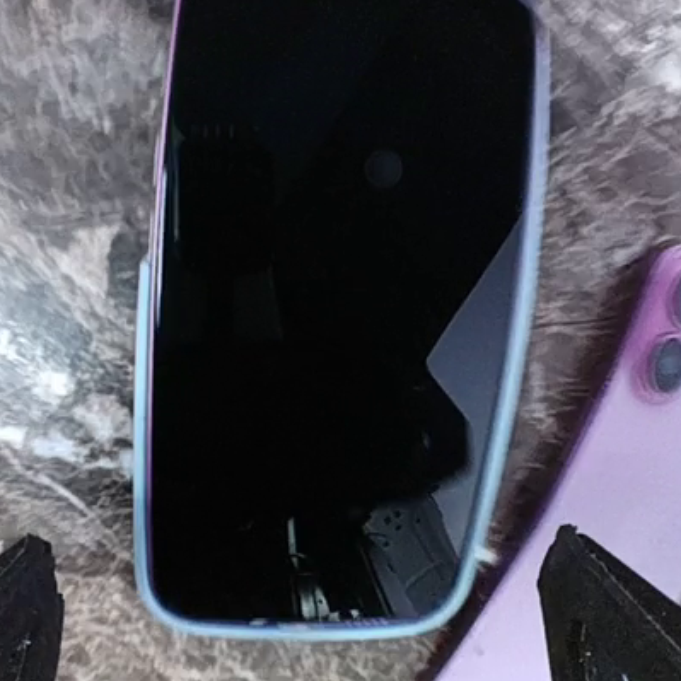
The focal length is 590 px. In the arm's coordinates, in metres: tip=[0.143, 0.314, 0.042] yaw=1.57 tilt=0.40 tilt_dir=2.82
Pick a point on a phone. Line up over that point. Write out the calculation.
Phone: pixel (338, 272)
Where the gripper would land: (289, 521)
Offset right in the image ≈ 0.009 m
Offset up in the image ≈ 0.052 m
Image right, in the arm's axes = (cos(yaw), sin(yaw)) = (cos(1.57), sin(1.57)) = (0.001, 1.000)
Image up, in the arm's axes = (-sin(yaw), cos(yaw)) = (-1.000, 0.001)
Move = offset right × image right + offset up × image up = 0.009 × (0.001, 1.000) + 0.052 × (-1.000, 0.001) = (-0.052, 0.009) m
Target = tip + move = (0.143, 0.314) + (-0.052, 0.009) = (0.091, 0.323) m
Length of the move = √((-0.052)² + 0.009²) = 0.053 m
Lined up before the move (within 0.02 m)? 0.053 ≥ 0.02, so no
